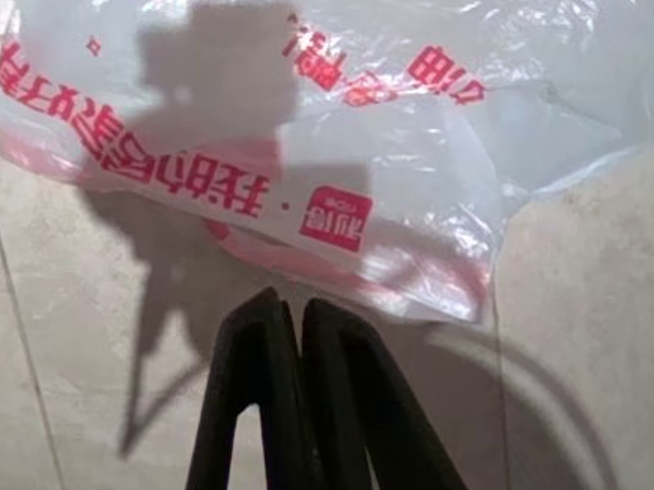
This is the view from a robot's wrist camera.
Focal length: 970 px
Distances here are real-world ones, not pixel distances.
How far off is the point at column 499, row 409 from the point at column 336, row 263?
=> 0.187 m
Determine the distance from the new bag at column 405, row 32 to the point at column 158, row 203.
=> 0.205 m
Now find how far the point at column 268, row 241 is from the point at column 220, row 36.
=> 0.137 m
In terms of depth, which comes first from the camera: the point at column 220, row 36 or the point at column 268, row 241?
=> the point at column 220, row 36
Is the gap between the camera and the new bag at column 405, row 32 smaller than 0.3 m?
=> no
